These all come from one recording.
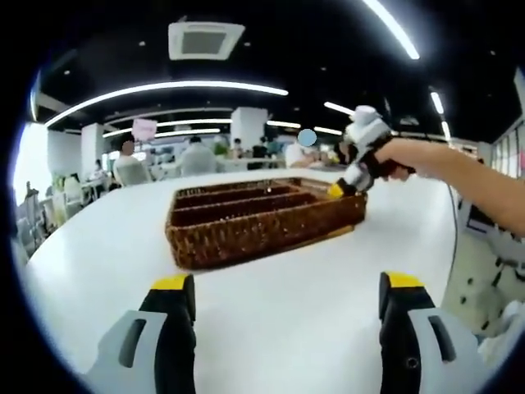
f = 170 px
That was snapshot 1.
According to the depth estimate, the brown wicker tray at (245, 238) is nineteen centimetres from the camera.
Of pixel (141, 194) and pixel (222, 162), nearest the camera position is pixel (141, 194).
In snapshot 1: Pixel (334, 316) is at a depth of twelve centimetres.
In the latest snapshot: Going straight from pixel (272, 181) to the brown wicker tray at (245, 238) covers thirty centimetres.
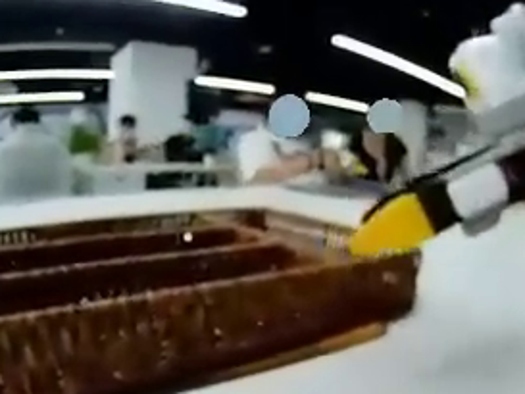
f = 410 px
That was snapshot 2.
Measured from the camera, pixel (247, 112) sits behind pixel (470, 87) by four hundred sixteen centimetres.
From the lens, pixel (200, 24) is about four hundred nine centimetres away.
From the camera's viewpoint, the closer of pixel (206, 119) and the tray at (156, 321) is the tray at (156, 321).
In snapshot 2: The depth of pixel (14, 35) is three hundred forty-six centimetres.
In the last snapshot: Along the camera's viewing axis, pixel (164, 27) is four hundred eight centimetres out.
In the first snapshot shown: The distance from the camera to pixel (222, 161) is two hundred fifty-one centimetres.
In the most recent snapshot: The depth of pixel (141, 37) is three hundred ninety-nine centimetres.
